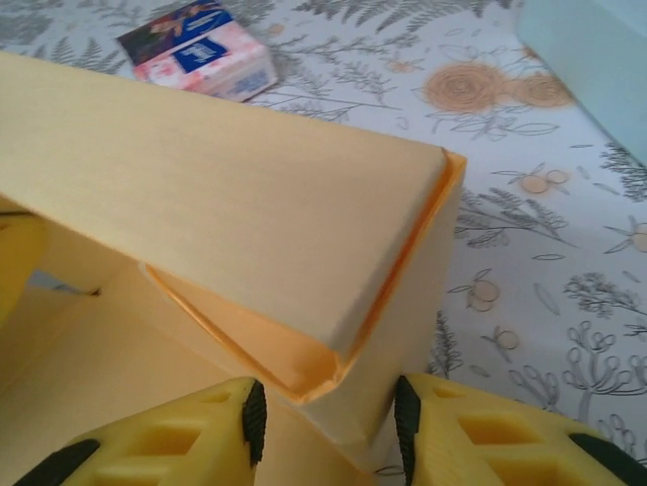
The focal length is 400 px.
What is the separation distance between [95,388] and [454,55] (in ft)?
0.838

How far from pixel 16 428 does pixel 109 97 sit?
5.39 inches

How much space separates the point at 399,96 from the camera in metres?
0.226

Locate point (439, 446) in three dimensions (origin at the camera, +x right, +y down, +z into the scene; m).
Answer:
(0.018, 0.032, 0.063)

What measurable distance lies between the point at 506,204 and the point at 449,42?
0.133m

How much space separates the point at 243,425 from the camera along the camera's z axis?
0.071 meters

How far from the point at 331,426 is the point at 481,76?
0.216 m

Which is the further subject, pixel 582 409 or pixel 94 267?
pixel 94 267

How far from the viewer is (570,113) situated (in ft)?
0.646

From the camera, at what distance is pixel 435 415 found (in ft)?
0.225

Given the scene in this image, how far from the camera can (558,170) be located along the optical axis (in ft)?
0.587

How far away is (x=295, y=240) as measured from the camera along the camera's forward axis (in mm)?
64

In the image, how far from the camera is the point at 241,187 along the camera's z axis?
7.2cm

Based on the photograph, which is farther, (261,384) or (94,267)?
(94,267)

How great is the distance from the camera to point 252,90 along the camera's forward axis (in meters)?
0.243

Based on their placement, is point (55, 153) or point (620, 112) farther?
point (620, 112)

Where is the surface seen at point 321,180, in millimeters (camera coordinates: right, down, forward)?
(-1, -11, 71)
